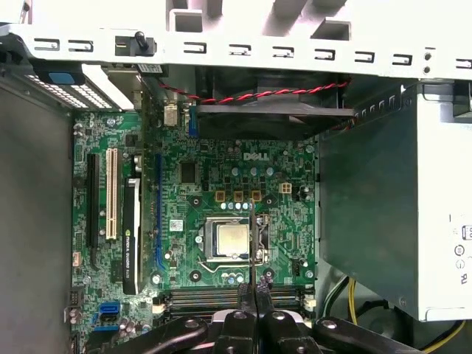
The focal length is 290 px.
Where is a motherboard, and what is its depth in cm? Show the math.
Position in the image: (175, 209)
Endpoints: (73, 222), (313, 234)
Apparent size = √((313 − 73)² + (234 − 222)²) = 240 px
Actual size ≈ 24.3 cm
Depth = focal length × actual size / apparent size = 290 × 24.3 / 240 = 29.4 cm
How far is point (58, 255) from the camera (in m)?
0.263
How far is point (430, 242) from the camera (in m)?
0.170
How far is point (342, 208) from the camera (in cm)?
26.6
